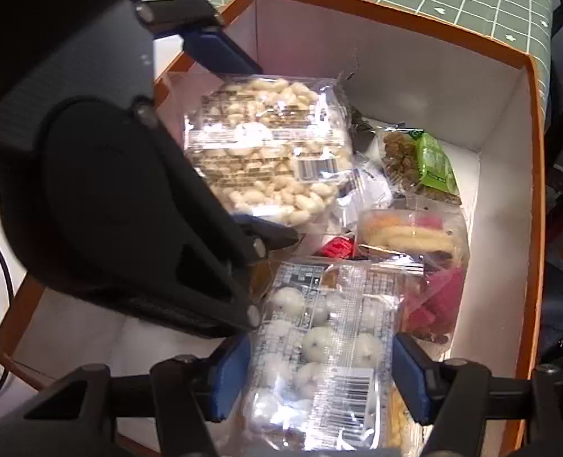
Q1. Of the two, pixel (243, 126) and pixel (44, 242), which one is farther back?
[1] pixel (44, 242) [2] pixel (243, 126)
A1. 2

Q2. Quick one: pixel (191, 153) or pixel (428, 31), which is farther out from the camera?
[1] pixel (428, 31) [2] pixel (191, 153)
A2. 1

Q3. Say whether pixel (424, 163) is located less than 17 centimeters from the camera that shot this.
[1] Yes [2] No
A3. 2

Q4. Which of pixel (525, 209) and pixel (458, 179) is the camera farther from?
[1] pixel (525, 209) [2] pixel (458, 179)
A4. 2

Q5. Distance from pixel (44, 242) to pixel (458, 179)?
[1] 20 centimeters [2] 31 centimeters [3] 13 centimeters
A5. 2

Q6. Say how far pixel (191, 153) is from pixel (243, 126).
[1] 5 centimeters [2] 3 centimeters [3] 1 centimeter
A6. 2

